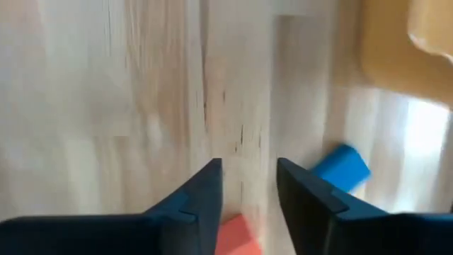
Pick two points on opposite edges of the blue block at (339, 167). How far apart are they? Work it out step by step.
True span ≈ 3.3 cm
Endpoints: (327, 153), (356, 187)
Span in pixels = √((356 - 327)² + (187 - 153)²) = 45 px
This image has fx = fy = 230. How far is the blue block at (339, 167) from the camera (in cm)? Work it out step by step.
Depth = focal length × true span / span in pixels = 230 × 3.3 / 45 = 16.9 cm
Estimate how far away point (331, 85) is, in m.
0.166
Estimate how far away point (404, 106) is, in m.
0.182
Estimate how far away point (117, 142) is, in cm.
14.8
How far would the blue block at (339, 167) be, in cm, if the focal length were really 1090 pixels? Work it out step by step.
Depth = focal length × true span / span in pixels = 1090 × 3.3 / 45 = 79.9 cm
